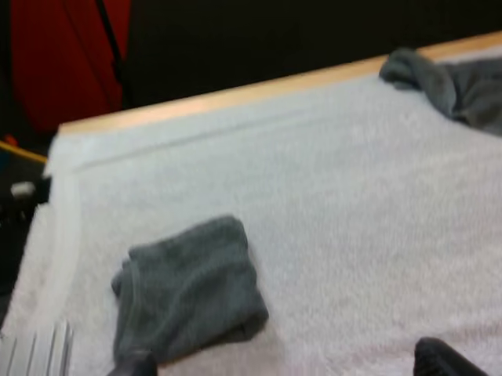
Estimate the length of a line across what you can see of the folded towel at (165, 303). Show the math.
Real size: about 13.6 cm
Endpoints: (117, 321), (255, 271)
Apparent size = sqrt((255 - 117)^2 + (321 - 271)^2) = 147 px
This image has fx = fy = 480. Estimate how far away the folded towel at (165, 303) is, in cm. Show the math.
Depth = focal length * real size / apparent size = 480 * 13.6 / 147 = 44.4 cm
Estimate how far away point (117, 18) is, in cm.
120.8
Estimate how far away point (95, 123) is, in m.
0.748
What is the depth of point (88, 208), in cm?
59.8
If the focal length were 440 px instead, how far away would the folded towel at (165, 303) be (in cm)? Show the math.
Depth = focal length * real size / apparent size = 440 * 13.6 / 147 = 40.7 cm
